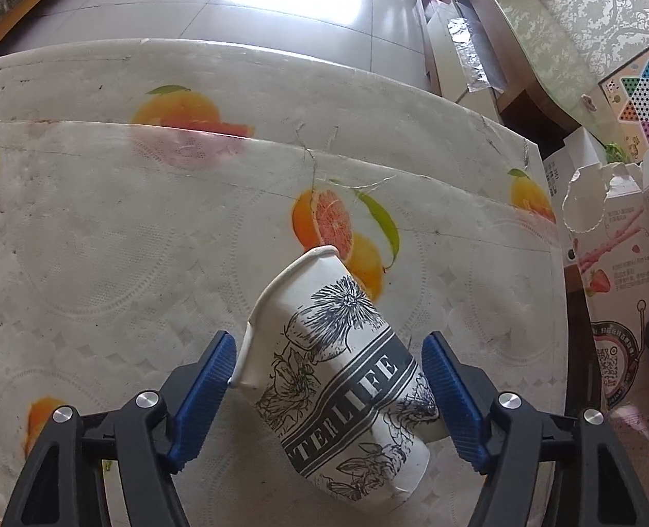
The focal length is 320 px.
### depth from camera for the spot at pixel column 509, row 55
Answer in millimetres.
I'd estimate 457 millimetres.

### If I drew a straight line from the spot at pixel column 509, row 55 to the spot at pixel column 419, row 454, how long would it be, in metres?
I get 0.695 metres.

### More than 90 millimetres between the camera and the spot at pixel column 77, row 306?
Yes

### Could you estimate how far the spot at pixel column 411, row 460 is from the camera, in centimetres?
Its depth is about 8.6 centimetres.

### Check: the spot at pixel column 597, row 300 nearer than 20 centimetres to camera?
Yes

